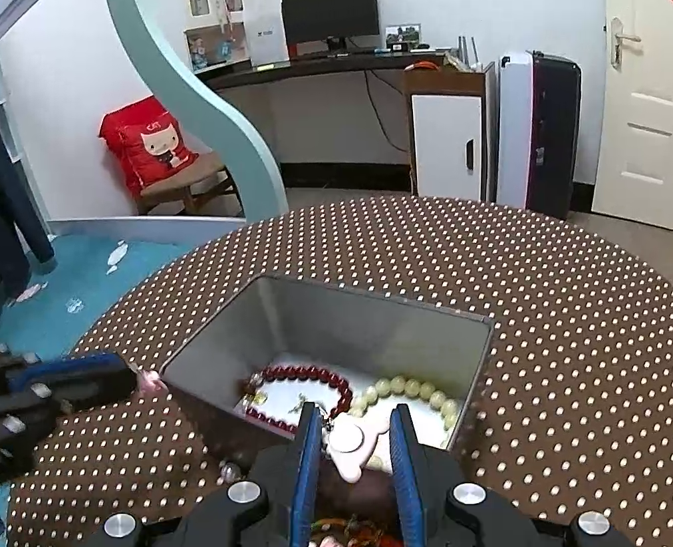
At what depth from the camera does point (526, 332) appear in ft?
0.874

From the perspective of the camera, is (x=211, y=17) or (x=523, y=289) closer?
(x=523, y=289)

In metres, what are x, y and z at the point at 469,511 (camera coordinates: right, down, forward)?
(0.026, 0.046, 0.067)

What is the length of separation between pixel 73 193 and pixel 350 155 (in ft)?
5.034

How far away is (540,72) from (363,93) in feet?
3.448

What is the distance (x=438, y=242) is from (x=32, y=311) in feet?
3.742

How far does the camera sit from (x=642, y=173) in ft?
5.159

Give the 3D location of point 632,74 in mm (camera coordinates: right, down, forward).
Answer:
(1323, -961, 1355)

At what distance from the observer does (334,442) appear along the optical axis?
0.376ft

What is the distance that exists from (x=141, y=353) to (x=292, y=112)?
228.9 cm

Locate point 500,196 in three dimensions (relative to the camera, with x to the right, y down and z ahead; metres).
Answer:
(0.702, -0.344, 1.660)

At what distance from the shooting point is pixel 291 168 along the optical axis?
2.565 meters

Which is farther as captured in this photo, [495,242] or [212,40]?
[212,40]

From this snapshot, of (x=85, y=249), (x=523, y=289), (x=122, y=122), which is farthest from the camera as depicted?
(x=122, y=122)

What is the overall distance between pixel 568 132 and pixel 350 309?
5.165 ft

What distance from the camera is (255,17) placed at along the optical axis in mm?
1976

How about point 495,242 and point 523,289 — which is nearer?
point 523,289

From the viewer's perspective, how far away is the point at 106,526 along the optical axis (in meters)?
0.060

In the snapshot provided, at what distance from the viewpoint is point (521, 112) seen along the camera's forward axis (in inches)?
55.73

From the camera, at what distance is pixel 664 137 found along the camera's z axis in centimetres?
141.5

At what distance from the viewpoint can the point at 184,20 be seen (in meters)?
1.649

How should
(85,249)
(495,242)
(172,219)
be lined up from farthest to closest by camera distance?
(85,249)
(172,219)
(495,242)

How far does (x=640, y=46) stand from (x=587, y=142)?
0.606 m
